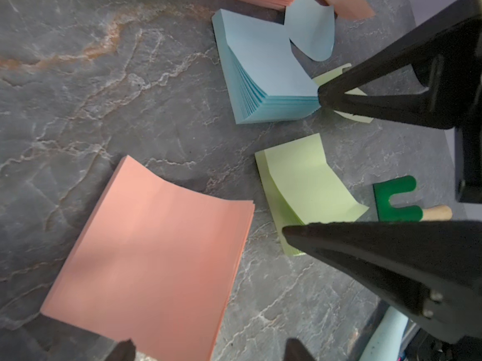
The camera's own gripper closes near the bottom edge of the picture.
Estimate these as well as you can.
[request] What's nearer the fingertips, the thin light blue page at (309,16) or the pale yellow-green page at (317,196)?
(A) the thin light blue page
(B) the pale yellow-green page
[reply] B
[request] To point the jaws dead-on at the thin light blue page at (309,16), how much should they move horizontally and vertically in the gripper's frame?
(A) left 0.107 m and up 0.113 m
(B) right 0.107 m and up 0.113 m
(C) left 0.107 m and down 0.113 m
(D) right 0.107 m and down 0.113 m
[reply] B
